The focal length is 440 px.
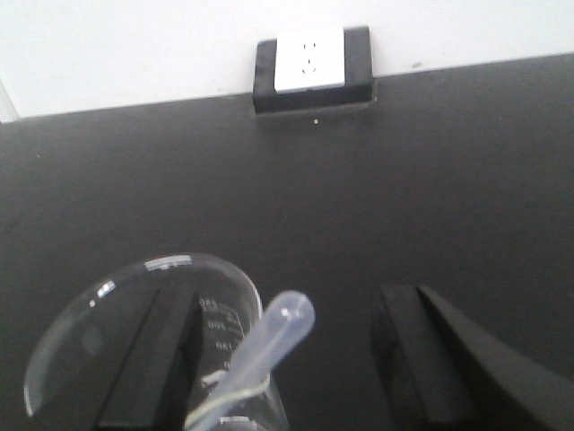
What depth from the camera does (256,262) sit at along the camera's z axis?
1.078 feet

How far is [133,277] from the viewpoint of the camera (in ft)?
0.630

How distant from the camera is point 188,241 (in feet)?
1.202

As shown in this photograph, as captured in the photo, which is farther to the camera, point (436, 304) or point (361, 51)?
point (361, 51)

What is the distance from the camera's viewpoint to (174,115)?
624 mm

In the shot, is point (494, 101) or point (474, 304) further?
point (494, 101)

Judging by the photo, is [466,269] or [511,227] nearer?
[466,269]

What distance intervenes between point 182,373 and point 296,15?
572mm

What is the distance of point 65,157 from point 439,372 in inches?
22.40

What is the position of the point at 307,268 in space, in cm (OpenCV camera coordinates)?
(1.4, 4.6, 31.4)

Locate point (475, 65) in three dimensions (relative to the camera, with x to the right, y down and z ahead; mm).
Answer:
(246, -178, 579)

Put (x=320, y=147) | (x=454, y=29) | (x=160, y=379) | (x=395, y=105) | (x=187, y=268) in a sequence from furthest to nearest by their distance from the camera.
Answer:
1. (x=454, y=29)
2. (x=395, y=105)
3. (x=320, y=147)
4. (x=187, y=268)
5. (x=160, y=379)

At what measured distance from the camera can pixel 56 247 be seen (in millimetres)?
397

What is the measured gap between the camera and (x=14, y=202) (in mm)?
485

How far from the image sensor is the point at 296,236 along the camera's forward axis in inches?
13.69

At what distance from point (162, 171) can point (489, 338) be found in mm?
437

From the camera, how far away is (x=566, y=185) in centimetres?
34.2

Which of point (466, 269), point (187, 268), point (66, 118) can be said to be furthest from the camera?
point (66, 118)

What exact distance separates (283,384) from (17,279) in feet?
0.844

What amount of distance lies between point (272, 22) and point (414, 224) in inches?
14.95

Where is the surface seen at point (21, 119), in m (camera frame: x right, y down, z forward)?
(-0.433, -0.136, 0.726)

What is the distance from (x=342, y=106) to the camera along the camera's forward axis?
54.5 centimetres

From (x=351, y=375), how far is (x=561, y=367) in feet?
0.334
